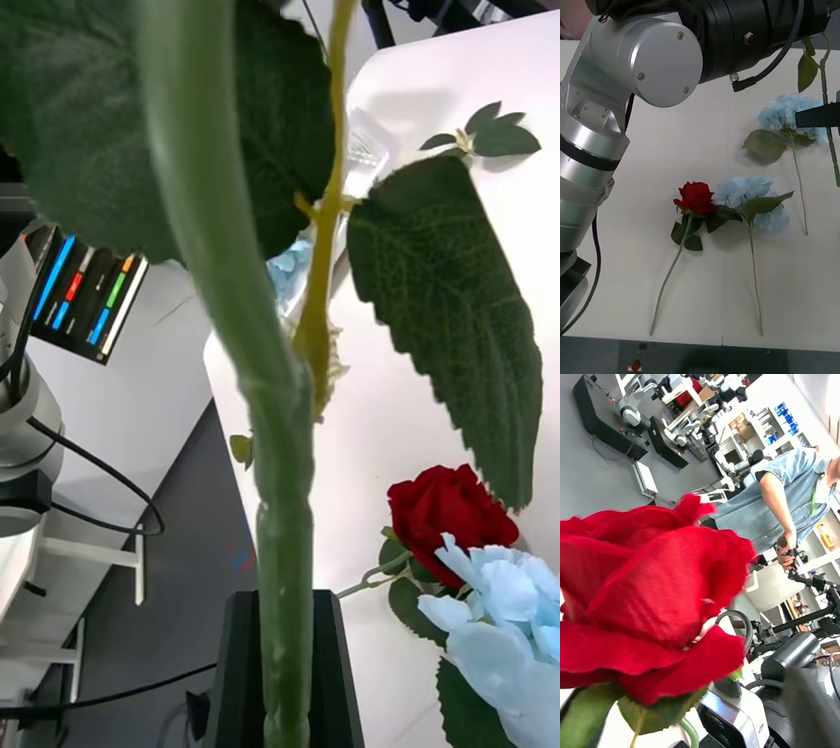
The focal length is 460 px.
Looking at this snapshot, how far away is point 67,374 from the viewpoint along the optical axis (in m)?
2.588

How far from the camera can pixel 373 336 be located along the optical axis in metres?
0.574

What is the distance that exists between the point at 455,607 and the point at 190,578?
7.975 ft

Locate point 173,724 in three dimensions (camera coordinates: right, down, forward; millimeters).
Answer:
(-450, 1572, 2047)

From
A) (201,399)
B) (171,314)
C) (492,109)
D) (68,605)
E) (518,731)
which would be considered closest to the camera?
(518,731)

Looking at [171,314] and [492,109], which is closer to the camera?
[492,109]

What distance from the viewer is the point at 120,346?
8.607 ft

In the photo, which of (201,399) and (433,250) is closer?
(433,250)

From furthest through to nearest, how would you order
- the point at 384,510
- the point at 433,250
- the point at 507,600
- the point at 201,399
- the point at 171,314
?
the point at 201,399
the point at 171,314
the point at 384,510
the point at 507,600
the point at 433,250

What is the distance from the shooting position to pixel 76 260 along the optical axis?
6.007 feet

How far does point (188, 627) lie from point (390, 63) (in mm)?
2407

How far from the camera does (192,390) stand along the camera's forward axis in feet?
9.590

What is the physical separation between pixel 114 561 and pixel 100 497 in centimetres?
43.3

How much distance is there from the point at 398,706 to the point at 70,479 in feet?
9.729

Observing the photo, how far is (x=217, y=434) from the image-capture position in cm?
278.3

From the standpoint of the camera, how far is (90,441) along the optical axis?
285.4 centimetres

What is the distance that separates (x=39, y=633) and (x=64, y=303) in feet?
9.299

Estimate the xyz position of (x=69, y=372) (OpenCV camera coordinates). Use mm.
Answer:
(-1159, -19, 2589)

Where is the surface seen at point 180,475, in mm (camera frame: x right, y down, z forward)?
(-625, 669, 3053)

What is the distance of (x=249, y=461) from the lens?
720 millimetres

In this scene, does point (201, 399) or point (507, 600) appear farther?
point (201, 399)

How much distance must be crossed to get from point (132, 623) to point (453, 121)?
315.0cm

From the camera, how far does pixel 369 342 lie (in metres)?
0.576
